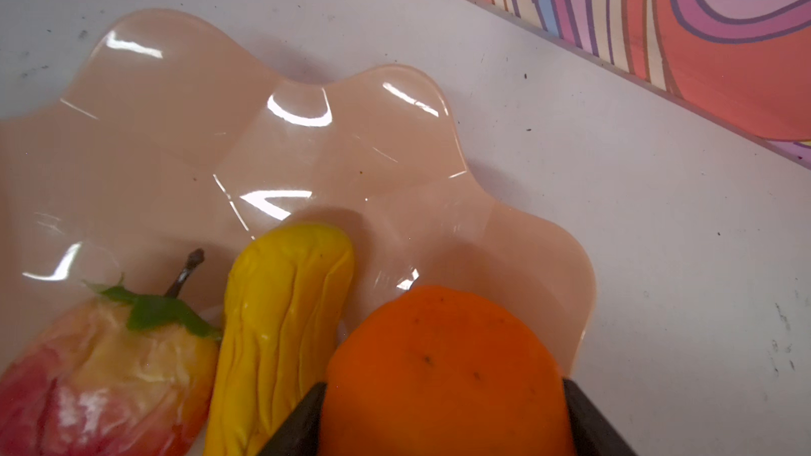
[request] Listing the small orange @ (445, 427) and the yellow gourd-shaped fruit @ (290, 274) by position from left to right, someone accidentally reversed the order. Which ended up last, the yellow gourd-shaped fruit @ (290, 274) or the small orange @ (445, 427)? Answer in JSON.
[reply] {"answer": "the yellow gourd-shaped fruit"}
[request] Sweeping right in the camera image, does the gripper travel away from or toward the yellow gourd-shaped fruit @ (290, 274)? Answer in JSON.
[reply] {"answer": "away from"}
